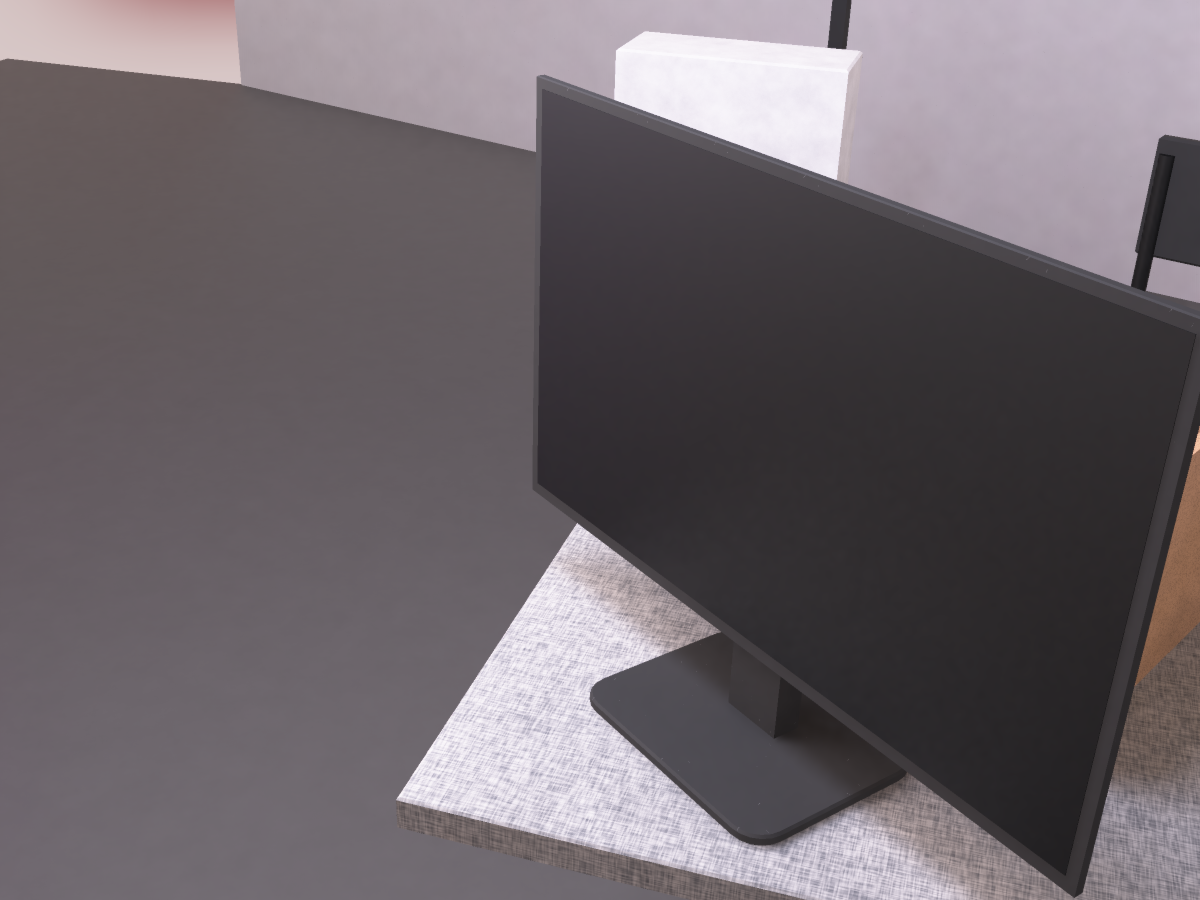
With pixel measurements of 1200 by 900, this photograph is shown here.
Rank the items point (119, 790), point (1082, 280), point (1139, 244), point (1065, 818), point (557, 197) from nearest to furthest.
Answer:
point (1082, 280) → point (1065, 818) → point (557, 197) → point (119, 790) → point (1139, 244)

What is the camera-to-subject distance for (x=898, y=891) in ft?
3.185

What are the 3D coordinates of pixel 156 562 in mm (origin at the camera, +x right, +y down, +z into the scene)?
(-858, 218, 2734)

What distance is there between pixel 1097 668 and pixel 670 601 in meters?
0.528

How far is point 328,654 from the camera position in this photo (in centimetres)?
248.4

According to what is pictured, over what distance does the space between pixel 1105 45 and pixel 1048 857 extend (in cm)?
370.3

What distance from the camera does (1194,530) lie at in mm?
1165

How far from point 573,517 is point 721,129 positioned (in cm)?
129.8

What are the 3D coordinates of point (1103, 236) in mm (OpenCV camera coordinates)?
(1525, -647, 4282)

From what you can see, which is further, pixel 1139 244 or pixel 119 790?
pixel 1139 244

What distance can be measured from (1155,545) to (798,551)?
0.294 metres

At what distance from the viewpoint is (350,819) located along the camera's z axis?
2.115 m

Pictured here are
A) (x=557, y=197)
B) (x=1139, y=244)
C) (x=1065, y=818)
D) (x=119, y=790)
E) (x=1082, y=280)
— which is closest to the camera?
(x=1082, y=280)

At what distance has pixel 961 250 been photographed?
2.660 ft

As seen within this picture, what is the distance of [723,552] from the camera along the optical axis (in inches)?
42.34

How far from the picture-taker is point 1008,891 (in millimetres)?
974

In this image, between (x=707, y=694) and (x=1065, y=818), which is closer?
(x=1065, y=818)

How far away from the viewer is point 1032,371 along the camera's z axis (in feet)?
2.591

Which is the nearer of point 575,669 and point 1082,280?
point 1082,280

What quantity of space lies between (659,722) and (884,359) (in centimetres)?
37.8

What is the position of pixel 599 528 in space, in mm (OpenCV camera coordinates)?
(0, 68, 1217)

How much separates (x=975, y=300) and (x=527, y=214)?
401.6 cm

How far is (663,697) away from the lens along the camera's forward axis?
3.740 feet
